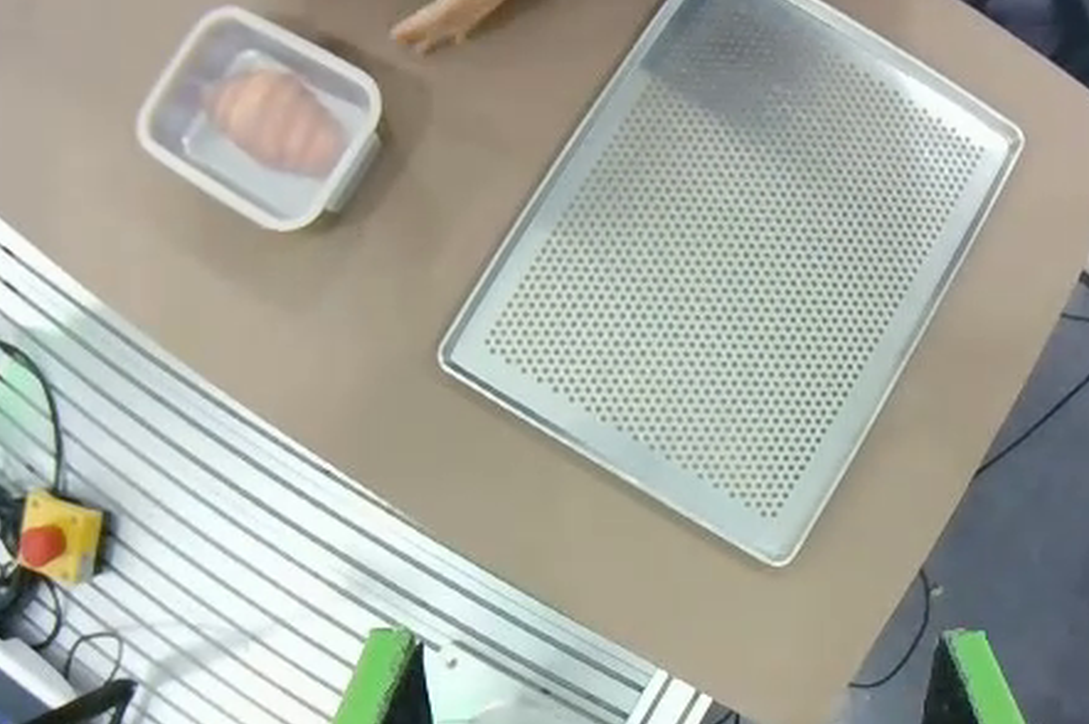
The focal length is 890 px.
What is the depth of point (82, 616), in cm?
76.3
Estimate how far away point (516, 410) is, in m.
0.652
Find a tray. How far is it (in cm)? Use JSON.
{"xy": [735, 249], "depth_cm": 66.9}
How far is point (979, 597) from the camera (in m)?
1.582
